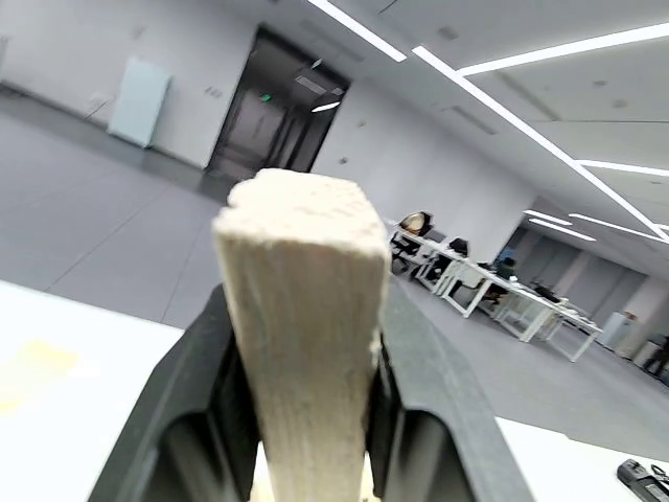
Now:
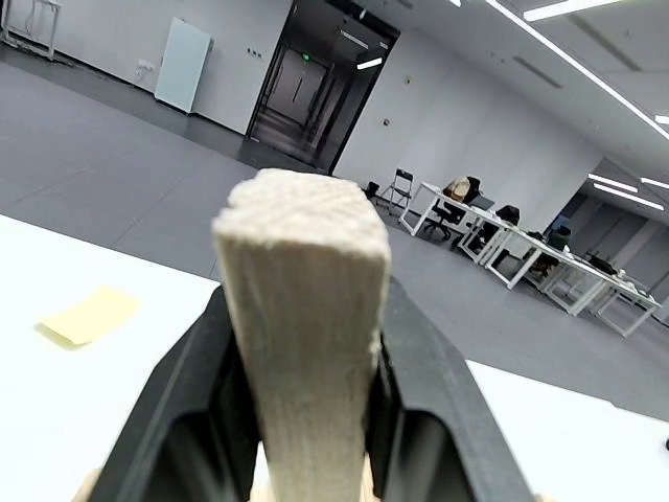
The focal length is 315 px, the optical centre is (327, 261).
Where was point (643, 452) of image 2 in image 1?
[599, 483]
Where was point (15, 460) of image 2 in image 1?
out of view
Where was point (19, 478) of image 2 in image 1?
out of view
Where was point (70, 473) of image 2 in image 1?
out of view
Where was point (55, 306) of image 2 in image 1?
out of view
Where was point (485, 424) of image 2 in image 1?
on the gripper
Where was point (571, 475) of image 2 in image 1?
out of view
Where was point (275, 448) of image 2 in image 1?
on the gripper
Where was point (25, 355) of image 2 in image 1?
out of view
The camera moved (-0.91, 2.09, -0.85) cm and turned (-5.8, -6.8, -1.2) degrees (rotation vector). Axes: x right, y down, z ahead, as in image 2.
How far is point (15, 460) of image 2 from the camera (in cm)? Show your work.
In image 1: out of view, so can't triangulate
Estimated depth ~ 20.5 cm
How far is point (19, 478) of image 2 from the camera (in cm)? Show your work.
In image 1: out of view, so can't triangulate
Estimated depth ~ 19.8 cm
